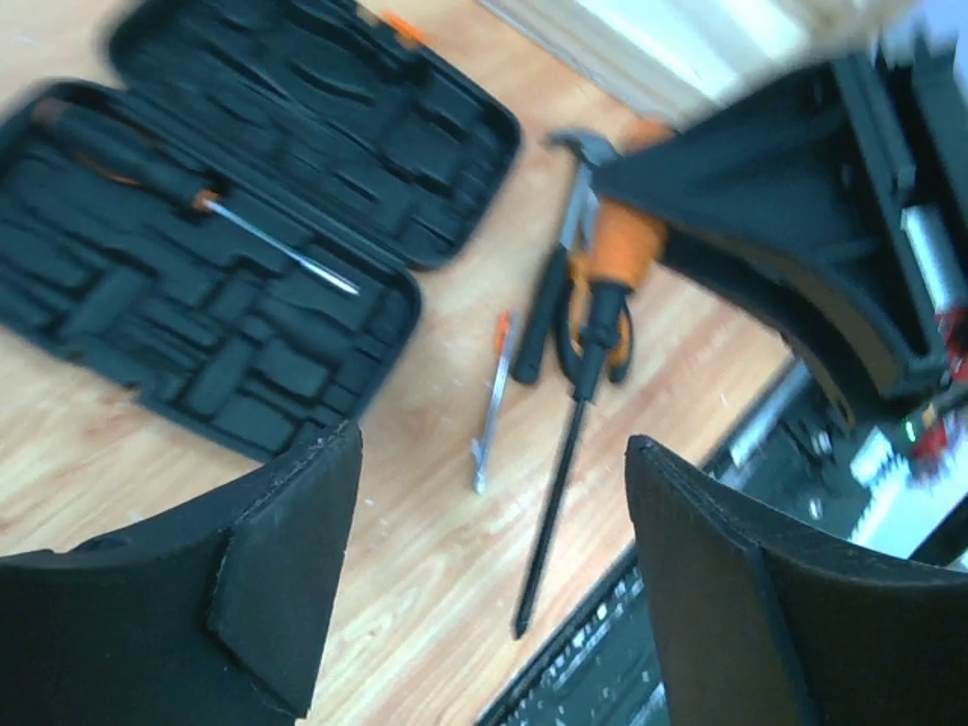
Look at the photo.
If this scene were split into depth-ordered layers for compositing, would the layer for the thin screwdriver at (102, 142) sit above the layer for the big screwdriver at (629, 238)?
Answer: no
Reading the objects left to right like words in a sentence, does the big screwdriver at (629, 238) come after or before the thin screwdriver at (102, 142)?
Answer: after
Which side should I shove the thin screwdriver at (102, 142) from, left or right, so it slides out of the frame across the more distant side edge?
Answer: left
